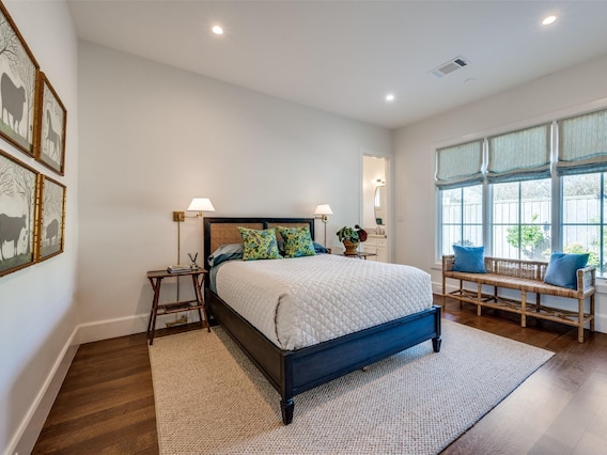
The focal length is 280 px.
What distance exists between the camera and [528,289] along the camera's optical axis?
3063mm

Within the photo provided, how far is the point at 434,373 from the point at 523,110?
11.6 ft

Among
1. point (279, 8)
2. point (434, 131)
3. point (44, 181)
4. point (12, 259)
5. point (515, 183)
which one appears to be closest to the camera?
point (12, 259)

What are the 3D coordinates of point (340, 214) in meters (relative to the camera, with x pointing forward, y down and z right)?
(4.79, -0.23, 0.64)

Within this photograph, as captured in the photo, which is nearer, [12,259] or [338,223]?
[12,259]

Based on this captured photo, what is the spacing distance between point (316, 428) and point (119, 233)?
2750 millimetres

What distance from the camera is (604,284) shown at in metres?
2.92

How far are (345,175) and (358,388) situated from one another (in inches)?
137

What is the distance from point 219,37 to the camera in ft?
9.32

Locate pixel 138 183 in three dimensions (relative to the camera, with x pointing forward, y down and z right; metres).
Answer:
(3.21, -0.49, -1.80)

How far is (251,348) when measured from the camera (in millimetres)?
2137

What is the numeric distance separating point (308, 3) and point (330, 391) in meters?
3.03

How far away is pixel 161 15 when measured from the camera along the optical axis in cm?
256

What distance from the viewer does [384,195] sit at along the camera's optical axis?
5.86m

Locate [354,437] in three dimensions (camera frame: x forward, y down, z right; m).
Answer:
(1.56, 1.17, 0.29)

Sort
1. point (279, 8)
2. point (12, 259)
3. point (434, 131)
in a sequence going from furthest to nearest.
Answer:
point (434, 131)
point (279, 8)
point (12, 259)

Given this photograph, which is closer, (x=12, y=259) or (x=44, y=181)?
(x=12, y=259)

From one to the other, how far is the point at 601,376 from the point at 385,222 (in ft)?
12.0

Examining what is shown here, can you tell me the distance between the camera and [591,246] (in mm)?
3068

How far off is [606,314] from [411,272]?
7.94 ft

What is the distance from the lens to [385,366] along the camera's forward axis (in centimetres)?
231

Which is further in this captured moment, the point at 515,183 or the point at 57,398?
the point at 515,183

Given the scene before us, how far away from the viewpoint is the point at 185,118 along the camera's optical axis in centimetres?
347
